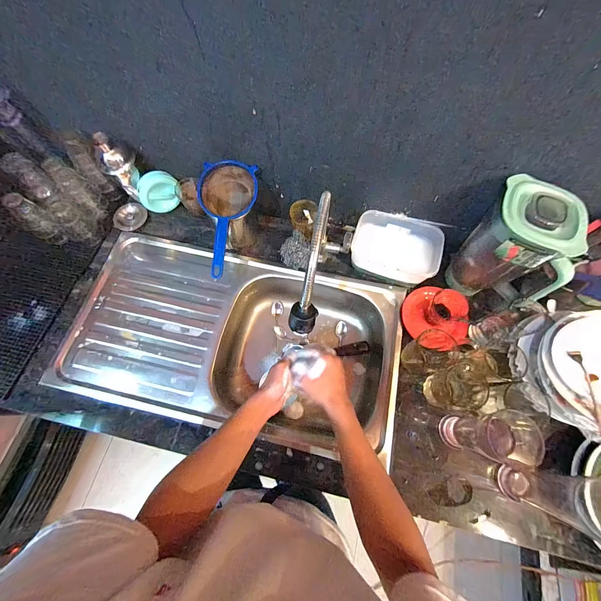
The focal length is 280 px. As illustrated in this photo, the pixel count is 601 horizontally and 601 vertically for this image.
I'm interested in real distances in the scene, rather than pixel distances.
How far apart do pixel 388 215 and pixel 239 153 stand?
0.373 m

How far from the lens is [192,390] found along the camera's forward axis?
599 mm

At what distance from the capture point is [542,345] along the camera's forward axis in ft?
1.782

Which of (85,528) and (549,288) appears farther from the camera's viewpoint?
(549,288)

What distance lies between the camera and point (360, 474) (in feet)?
1.347

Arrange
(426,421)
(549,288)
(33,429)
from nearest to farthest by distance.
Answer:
(549,288), (426,421), (33,429)

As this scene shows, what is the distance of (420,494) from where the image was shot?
0.535 meters

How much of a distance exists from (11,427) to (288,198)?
128.3 cm

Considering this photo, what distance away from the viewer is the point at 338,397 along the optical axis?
488 millimetres

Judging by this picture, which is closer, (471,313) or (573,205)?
(573,205)

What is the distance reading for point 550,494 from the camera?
513 mm

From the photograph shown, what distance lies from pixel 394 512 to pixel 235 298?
0.512 meters

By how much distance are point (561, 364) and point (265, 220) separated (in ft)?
2.298

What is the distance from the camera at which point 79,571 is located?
0.251 metres

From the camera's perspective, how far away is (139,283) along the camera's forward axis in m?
0.694

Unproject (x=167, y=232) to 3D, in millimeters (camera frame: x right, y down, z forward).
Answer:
(-372, -189, 779)

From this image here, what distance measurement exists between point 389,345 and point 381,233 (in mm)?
283

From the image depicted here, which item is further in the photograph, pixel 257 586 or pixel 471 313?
pixel 471 313

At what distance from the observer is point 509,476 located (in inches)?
21.18

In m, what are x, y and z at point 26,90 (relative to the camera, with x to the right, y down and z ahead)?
(-0.576, -0.440, 0.585)

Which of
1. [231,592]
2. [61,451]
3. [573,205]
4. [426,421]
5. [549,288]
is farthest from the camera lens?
[61,451]

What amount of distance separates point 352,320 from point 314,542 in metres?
0.465

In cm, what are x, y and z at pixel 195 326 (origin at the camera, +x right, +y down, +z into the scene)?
(-24.7, 6.0, 65.3)
